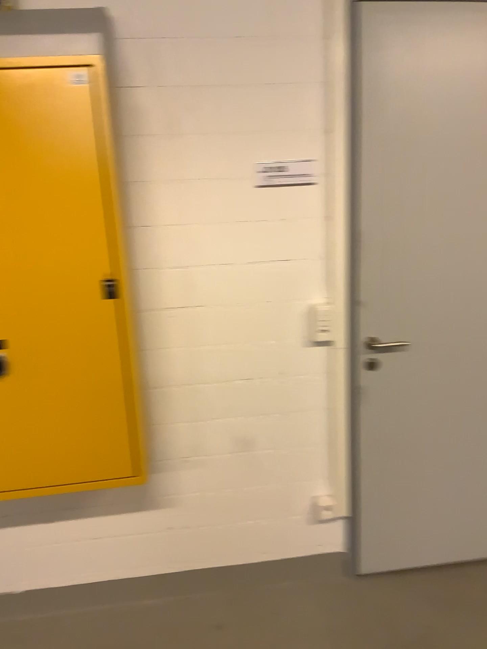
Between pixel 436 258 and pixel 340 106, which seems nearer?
pixel 340 106

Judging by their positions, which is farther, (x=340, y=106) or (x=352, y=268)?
(x=352, y=268)

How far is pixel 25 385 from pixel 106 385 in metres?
0.24

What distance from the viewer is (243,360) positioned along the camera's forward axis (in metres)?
2.07

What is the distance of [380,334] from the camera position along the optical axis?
2119 millimetres

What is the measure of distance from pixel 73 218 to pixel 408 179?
1.21 meters

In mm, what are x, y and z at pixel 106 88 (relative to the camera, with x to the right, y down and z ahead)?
(-450, -757, 1789)

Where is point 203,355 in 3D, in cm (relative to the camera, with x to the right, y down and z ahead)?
(-15, 14, 204)

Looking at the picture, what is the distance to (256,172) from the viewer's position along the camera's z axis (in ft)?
6.33

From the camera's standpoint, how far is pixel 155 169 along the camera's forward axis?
1874 mm

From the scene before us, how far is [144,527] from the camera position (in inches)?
84.6

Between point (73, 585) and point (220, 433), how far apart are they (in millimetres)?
858

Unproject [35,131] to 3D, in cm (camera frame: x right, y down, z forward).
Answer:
(-58, -52, 150)

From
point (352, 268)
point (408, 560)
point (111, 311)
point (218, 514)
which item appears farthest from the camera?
point (408, 560)

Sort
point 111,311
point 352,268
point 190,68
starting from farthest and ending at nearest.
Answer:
point 352,268
point 190,68
point 111,311

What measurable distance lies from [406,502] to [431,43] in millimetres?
1798

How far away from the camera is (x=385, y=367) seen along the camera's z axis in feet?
7.06

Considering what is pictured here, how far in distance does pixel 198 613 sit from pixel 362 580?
690 millimetres

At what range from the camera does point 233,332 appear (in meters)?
2.04

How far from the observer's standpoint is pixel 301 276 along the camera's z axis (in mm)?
2029

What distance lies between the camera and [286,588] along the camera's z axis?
2213 millimetres

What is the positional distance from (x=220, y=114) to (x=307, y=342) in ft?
2.90
